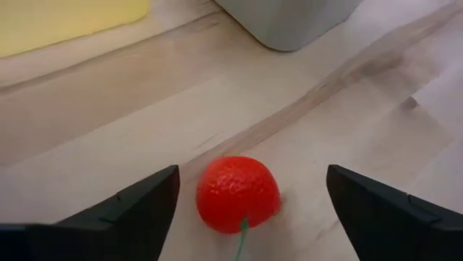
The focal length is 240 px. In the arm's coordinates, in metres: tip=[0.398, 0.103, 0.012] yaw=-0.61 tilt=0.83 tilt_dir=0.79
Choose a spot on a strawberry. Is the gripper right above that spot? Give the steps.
Strawberry: pixel (237, 193)
Spot straight below the gripper: (254, 174)
Offset right in the image ≈ -0.008 m
Offset up in the image ≈ -0.010 m
Image right, in the arm's axes = (cos(yaw), sin(yaw)) = (cos(-0.61), sin(-0.61)) = (0.820, -0.573)
Image up, in the arm's axes = (-sin(yaw), cos(yaw)) = (0.573, 0.820)
Move = offset right * image right + offset up * image up = -0.008 * (0.820, -0.573) + (-0.010) * (0.573, 0.820) = (-0.012, -0.004) m
New position = tip + move = (0.398, 0.103) + (-0.012, -0.004) = (0.386, 0.099) m
Distance to move = sqrt((-0.012)^2 + (-0.004)^2) = 0.013 m
Lined up (within 0.02 m)? 0.013 < 0.02, so yes
